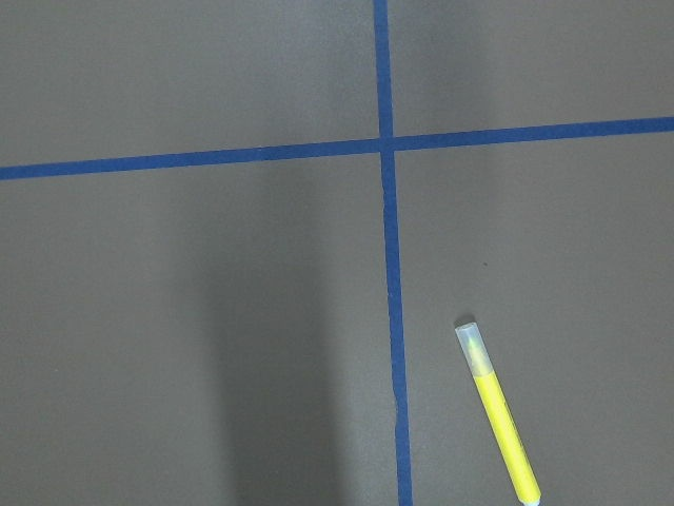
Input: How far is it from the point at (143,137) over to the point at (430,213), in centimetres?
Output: 22.5 cm
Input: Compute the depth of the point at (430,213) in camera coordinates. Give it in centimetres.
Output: 35.4 cm
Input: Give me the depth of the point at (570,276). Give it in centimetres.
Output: 34.6 cm
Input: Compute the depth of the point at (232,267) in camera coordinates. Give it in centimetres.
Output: 36.8 cm
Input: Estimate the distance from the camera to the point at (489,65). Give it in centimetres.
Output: 34.8 cm
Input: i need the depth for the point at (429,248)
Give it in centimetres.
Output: 35.4 cm
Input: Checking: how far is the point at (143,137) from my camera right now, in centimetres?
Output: 37.2 cm
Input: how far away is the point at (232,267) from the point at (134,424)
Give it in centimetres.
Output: 14.5 cm
